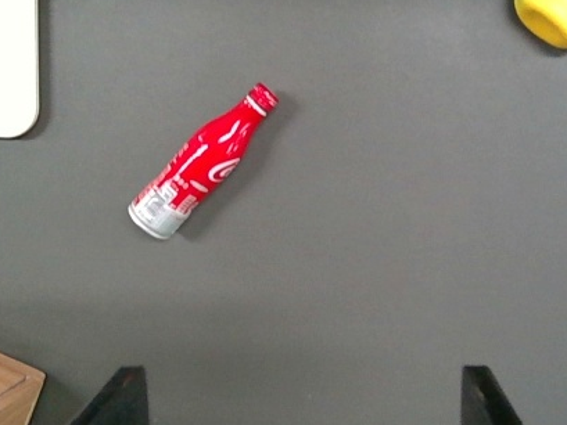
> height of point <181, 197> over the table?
5.0cm
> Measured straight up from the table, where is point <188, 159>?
4.9cm
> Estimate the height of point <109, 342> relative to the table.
0.0cm
